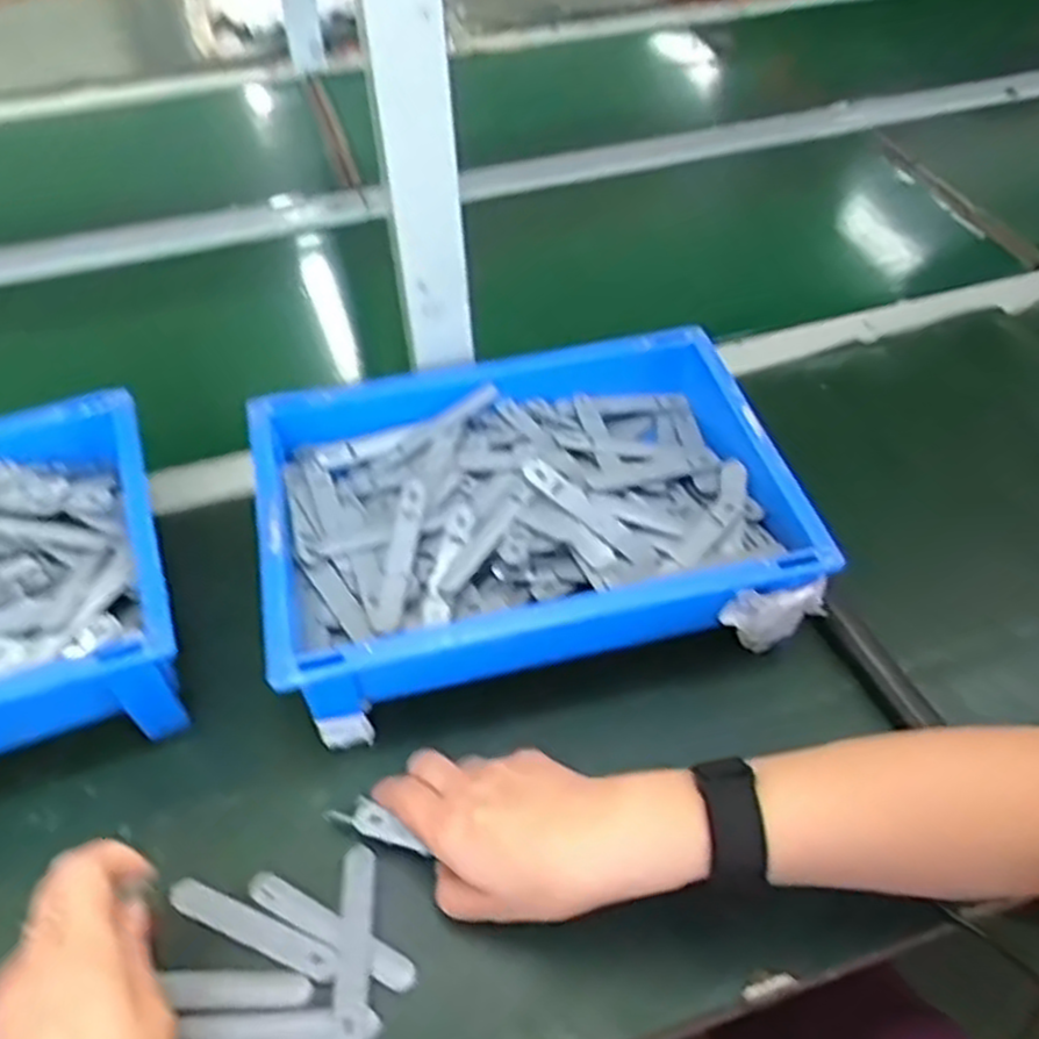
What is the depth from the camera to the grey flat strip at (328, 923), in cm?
43.8
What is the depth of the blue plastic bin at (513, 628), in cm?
55.6
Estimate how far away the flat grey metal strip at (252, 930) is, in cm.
43.7
